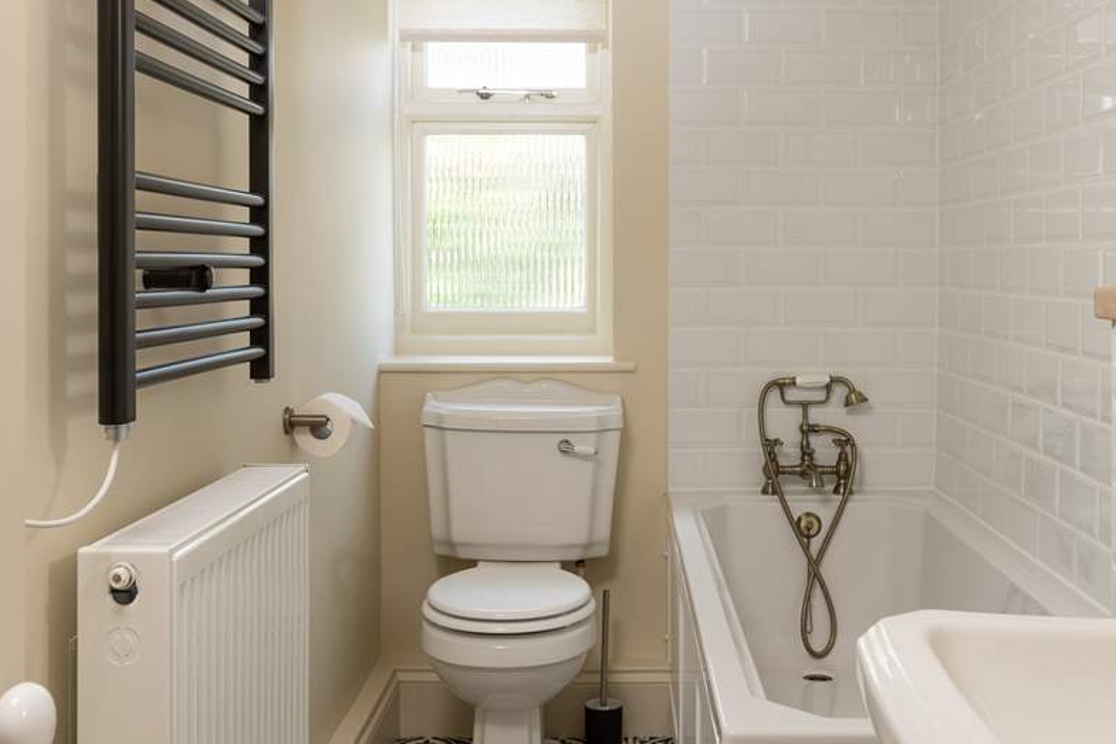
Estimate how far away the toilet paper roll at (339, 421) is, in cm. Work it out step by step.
Edge pixels: (297, 447), (359, 402)
Real span ~ 15.7 cm
Apparent span = sqrt((359 - 297)**2 + (447 - 402)**2) = 77 px
Focal length ~ 1070 px
Depth = focal length * real span / apparent span = 1070 * 15.7 / 77 = 218.2 cm
